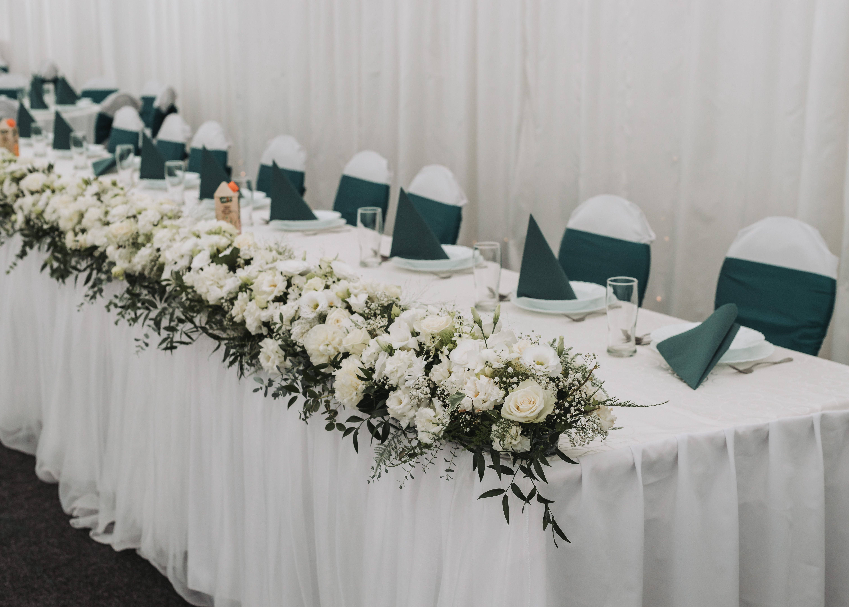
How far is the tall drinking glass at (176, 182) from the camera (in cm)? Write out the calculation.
Endpoints: (177, 160), (175, 202)
Physical size ≈ 16.5 cm
Size in pixels = sqrt((177 - 175)^2 + (202 - 160)^2) = 42 px
Focal length ≈ 780 px
Distance = focal length * physical size / size in pixels = 780 * 16.5 / 42 = 306.4 cm
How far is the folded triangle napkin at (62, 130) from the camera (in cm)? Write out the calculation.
Endpoints: (58, 110), (54, 149)
Physical size ≈ 22.9 cm
Size in pixels = sqrt((58 - 54)^2 + (149 - 110)^2) = 39 px
Distance = focal length * physical size / size in pixels = 780 * 22.9 / 39 = 458.0 cm
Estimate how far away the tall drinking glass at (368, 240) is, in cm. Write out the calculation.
Endpoints: (369, 206), (369, 266)
Physical size ≈ 17.9 cm
Size in pixels = 266 - 206 = 60 px
Distance = focal length * physical size / size in pixels = 780 * 17.9 / 60 = 232.7 cm
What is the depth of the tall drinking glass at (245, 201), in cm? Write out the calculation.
Endpoints: (242, 176), (250, 226)
Physical size ≈ 21.1 cm
Size in pixels = sqrt((250 - 242)^2 + (226 - 176)^2) = 51 px
Distance = focal length * physical size / size in pixels = 780 * 21.1 / 51 = 322.7 cm
